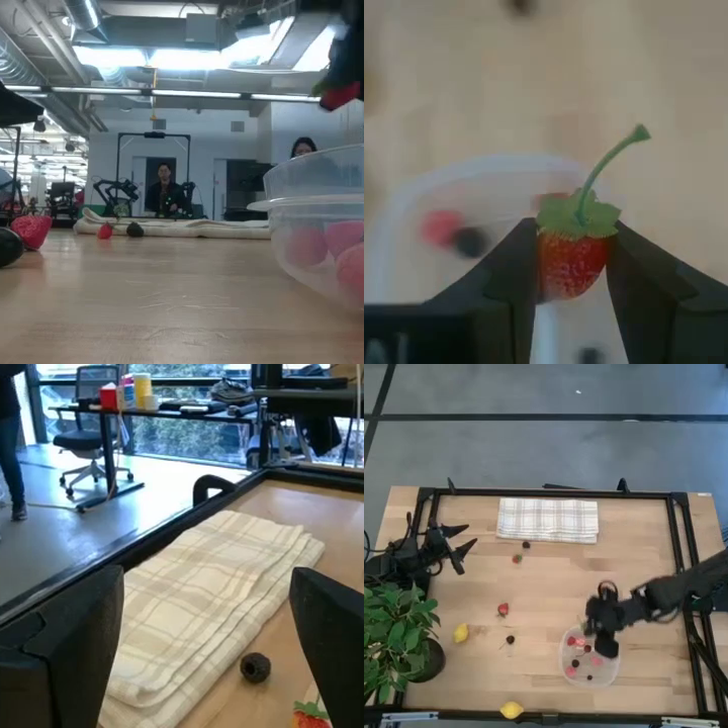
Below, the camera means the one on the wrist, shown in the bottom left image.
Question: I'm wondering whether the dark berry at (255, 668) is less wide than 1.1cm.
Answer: No

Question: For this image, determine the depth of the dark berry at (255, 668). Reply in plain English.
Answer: The distance from the camera to the dark berry at (255, 668) is 29cm.

